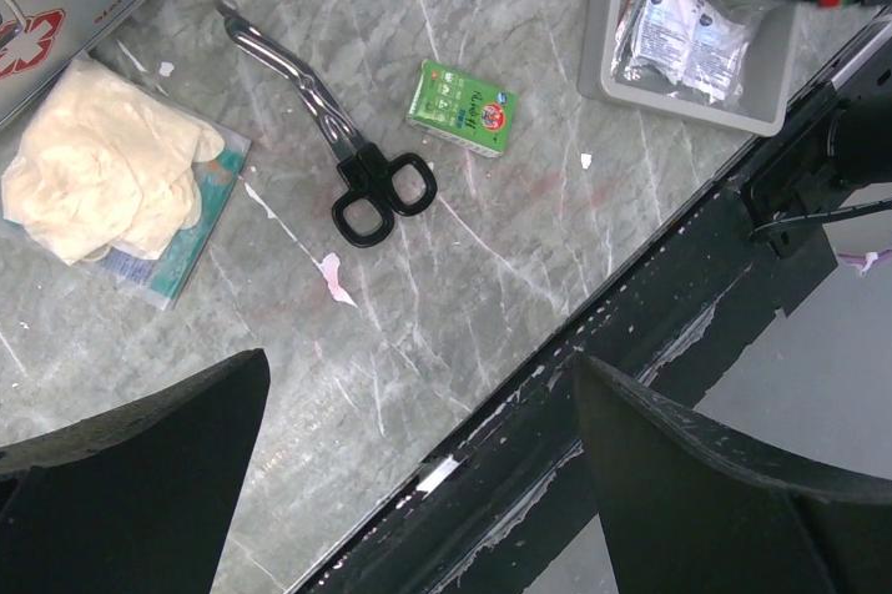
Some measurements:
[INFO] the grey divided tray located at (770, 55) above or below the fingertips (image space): above
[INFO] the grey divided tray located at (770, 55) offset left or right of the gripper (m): 0.223 to the right
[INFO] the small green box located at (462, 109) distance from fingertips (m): 0.190
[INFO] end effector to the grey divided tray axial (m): 0.272
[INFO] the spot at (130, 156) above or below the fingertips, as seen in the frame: above
